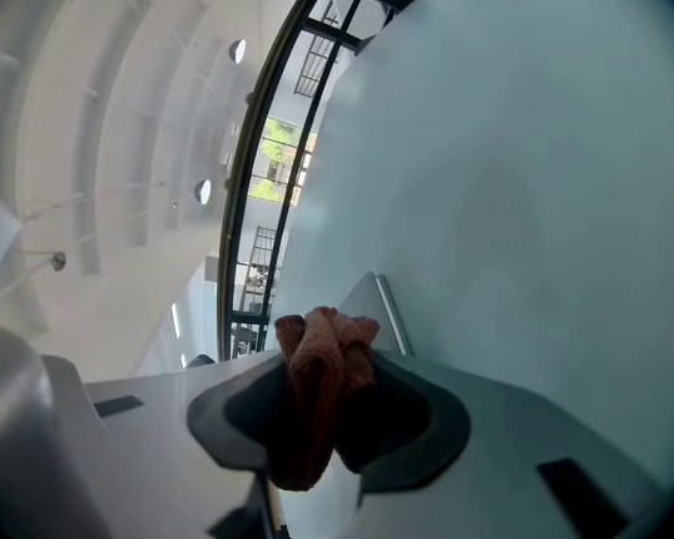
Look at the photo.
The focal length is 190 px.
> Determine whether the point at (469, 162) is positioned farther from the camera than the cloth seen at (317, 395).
Yes.
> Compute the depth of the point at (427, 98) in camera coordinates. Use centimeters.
12.9 cm.
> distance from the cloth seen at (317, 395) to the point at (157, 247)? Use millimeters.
5150 mm.
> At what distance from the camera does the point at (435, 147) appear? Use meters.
0.123 m.
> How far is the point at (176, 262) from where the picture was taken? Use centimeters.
339.9 cm.
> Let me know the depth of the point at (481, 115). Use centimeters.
8.5 cm.
